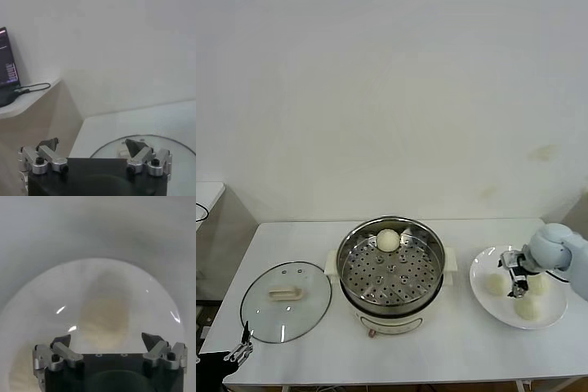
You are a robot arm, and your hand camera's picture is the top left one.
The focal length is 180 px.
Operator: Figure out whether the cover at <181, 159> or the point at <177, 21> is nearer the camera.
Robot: the cover at <181, 159>
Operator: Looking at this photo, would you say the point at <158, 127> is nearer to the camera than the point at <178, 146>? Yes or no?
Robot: no
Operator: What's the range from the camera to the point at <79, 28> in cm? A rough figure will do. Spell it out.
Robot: sixty-nine centimetres
